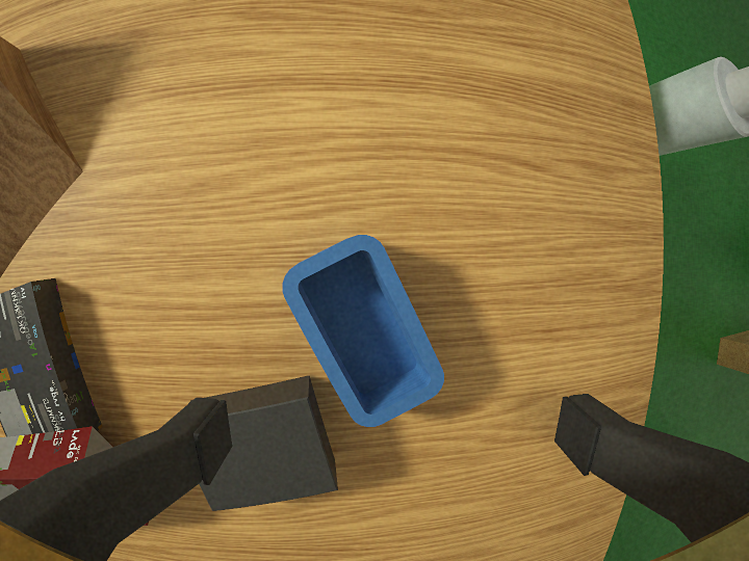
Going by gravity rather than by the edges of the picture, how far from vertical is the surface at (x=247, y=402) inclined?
0°
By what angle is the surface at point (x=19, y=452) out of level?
60°
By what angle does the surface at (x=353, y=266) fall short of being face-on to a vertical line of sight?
0°
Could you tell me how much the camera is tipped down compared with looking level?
81°
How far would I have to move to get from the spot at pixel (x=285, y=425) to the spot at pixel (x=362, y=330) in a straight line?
69 mm
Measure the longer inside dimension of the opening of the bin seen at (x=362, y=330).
79 mm
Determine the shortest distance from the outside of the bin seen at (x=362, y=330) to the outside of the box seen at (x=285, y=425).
14 mm
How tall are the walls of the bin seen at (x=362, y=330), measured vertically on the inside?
30 mm
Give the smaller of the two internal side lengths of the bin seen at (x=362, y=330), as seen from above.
39 mm
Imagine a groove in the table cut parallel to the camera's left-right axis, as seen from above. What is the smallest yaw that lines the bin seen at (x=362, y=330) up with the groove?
64°
